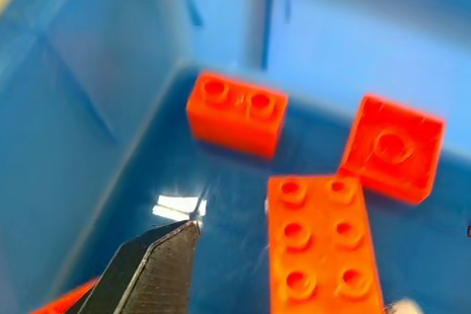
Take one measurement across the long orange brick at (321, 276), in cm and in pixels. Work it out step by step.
True size: about 3.2 cm
Edge pixels: (270, 282), (375, 271)
Apparent size = sqrt((375 - 270)^2 + (282 - 271)^2) = 106 px
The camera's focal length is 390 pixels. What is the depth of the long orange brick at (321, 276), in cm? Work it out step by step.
Depth = focal length * true size / apparent size = 390 * 3.2 / 106 = 11.8 cm
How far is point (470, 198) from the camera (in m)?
0.160
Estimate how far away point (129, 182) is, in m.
0.151
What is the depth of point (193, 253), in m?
0.100
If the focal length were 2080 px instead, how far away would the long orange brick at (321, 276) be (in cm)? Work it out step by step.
Depth = focal length * true size / apparent size = 2080 * 3.2 / 106 = 62.8 cm
